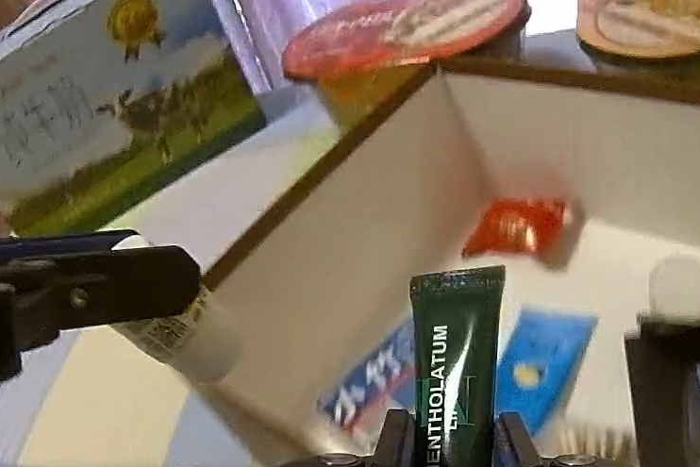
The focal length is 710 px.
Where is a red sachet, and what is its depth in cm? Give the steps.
Position in the image: (515, 224)
Edge pixels: (517, 197), (517, 255)
Apparent size = 255 - 197 = 58 px
Real size ~ 3.8 cm
Distance from the camera = focal length * real size / apparent size = 710 * 3.8 / 58 = 46.5 cm
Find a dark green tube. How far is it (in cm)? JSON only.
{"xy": [458, 400], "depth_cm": 13.5}
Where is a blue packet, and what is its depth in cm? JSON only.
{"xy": [550, 364], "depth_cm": 37.5}
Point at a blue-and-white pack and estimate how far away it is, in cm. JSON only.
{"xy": [370, 387], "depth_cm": 36.9}
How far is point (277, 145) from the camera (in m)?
0.643
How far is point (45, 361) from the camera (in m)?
0.517
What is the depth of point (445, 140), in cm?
45.5
